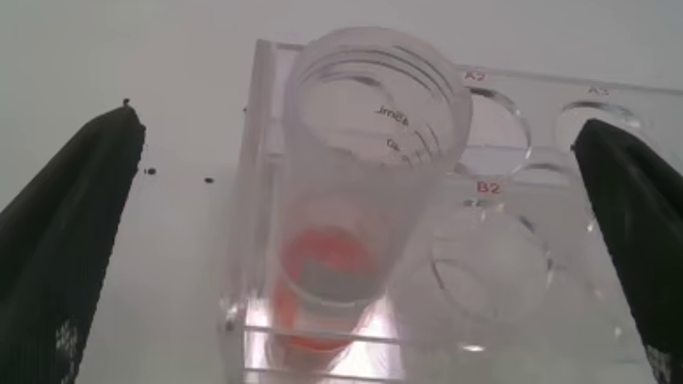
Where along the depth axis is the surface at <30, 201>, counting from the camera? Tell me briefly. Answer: The surface at <30, 201> lies at roughly 8.8 centimetres from the camera.
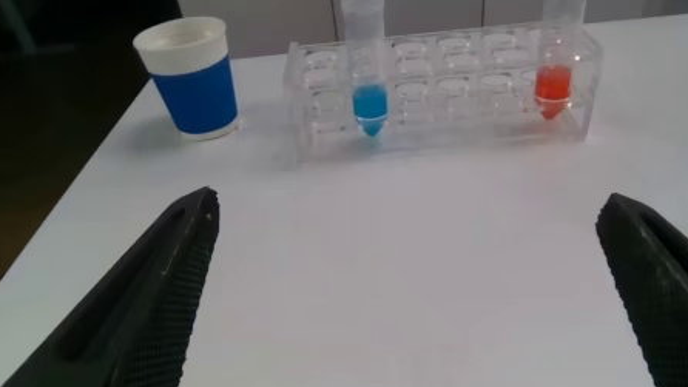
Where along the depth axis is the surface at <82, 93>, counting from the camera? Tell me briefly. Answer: The surface at <82, 93> lies at roughly 256.9 centimetres from the camera.
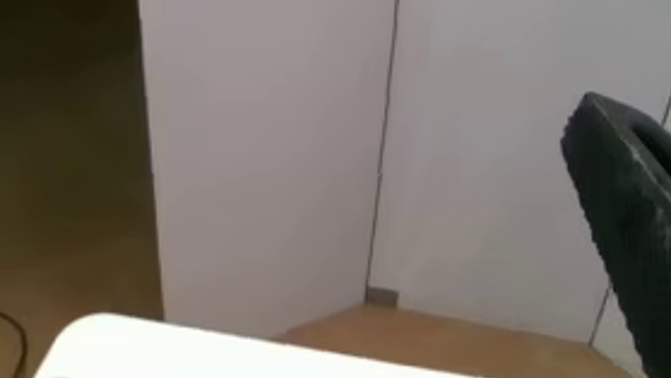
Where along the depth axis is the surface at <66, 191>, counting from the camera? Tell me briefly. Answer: The surface at <66, 191> lies at roughly 183.2 centimetres from the camera.
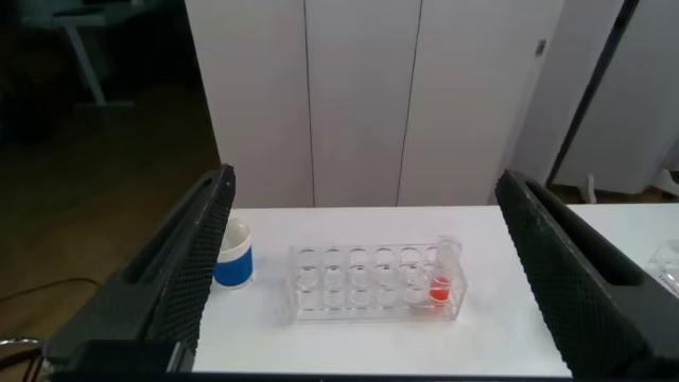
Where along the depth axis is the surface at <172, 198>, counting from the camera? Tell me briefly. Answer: The surface at <172, 198> lies at roughly 196.0 centimetres from the camera.
